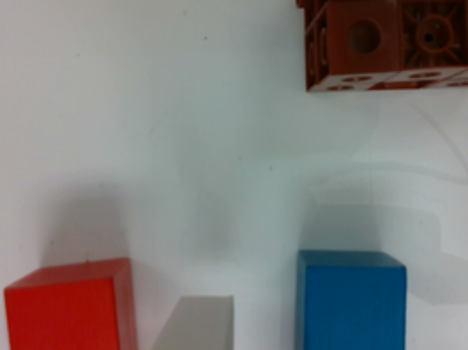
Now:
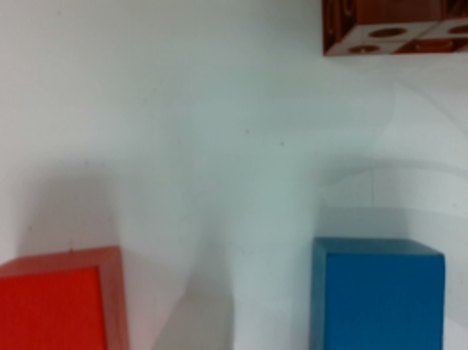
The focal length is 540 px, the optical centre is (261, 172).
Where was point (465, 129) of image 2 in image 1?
[430, 155]
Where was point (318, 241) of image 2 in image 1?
[301, 253]
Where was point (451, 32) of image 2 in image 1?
[412, 77]
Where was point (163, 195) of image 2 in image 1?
[167, 213]
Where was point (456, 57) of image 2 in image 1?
[422, 92]
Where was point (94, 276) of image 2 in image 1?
[109, 285]
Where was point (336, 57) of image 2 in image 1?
[317, 93]
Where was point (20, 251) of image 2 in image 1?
[43, 263]
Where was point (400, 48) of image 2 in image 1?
[371, 87]
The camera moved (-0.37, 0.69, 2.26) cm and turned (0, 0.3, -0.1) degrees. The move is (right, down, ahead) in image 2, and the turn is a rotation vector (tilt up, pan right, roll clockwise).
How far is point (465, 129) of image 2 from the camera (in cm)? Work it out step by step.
Match in image 1: (430, 155)
Lens distortion: small
Corrected for the turn = (430, 155) rotated by (0, -0.3, 0.1) degrees = (427, 155)
Shift in x = 427 - 465 = -38 px
Pixels from centre = 427 - 261 = 166 px
Depth = (focal length * move right - pixels from centre * move ahead) / shift = (540 * (-0.37) - 166 * 2.26) / (-38) = (-199.8 - 375.16) / (-38) = -574.96 / (-38) = 15.1 cm
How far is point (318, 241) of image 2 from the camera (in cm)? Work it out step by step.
Match in image 1: (301, 253)
Lens distortion: small
Corrected for the turn = (301, 253) rotated by (0, -0.3, 0.1) degrees = (298, 253)
Shift in x = 298 - 318 = -20 px
Pixels from centre = 298 - 261 = 37 px
Depth = (focal length * move right - pixels from centre * move ahead) / shift = (540 * (-0.37) - 37 * 2.26) / (-20) = (-199.8 - 83.62) / (-20) = -283.42 / (-20) = 14.2 cm
